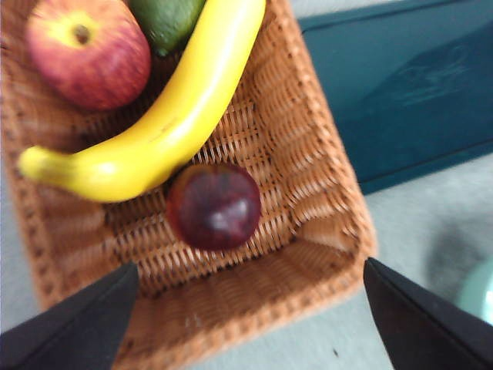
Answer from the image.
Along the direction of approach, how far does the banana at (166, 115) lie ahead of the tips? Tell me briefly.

12.4 centimeters ahead.

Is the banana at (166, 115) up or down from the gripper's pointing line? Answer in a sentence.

In the gripper frame, the vertical direction toward the banana at (166, 115) is up.

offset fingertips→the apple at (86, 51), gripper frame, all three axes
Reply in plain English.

9.6 centimeters to the left, 7.2 centimeters up and 11.0 centimeters forward in the gripper frame.

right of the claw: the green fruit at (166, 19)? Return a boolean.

false

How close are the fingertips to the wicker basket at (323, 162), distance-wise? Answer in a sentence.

The wicker basket at (323, 162) is 13.0 centimeters away.

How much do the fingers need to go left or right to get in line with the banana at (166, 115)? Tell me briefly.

Just about 5.7 centimeters to the left.

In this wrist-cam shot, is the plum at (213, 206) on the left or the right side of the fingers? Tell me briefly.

Left, as far as I can tell.

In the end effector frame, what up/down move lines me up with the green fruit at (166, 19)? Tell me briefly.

Just 9.2 centimeters up.

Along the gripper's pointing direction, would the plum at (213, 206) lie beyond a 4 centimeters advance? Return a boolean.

true

